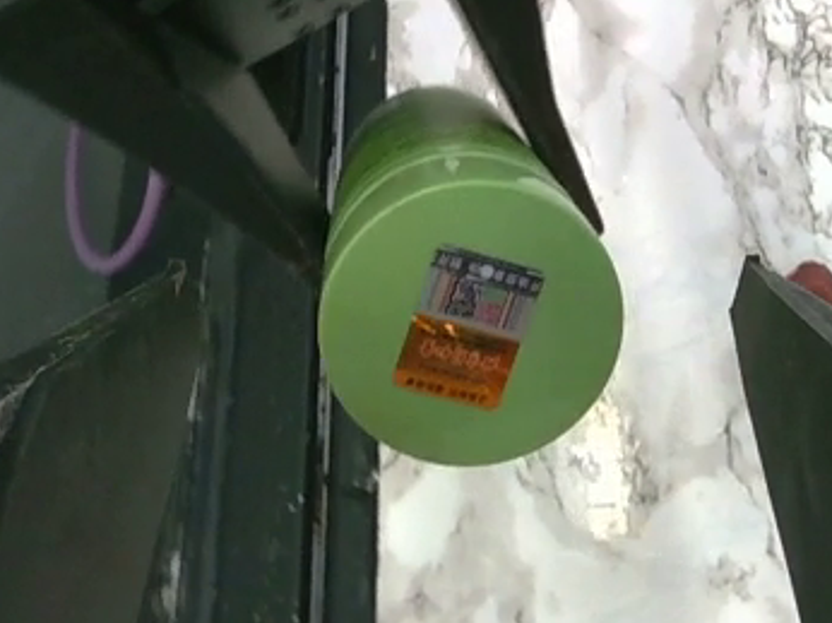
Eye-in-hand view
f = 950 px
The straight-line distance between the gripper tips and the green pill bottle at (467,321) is 5 mm.
